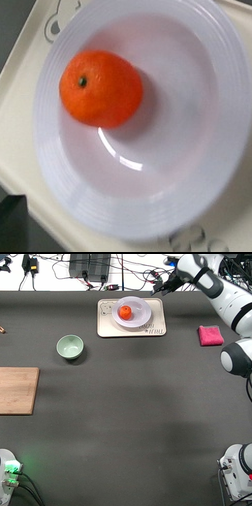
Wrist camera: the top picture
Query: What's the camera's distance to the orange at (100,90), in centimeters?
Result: around 33.2 centimeters
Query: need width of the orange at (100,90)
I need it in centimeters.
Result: around 7.2 centimeters
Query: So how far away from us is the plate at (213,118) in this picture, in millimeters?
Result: around 337 millimeters
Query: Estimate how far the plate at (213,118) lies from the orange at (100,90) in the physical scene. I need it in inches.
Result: around 3.8 inches
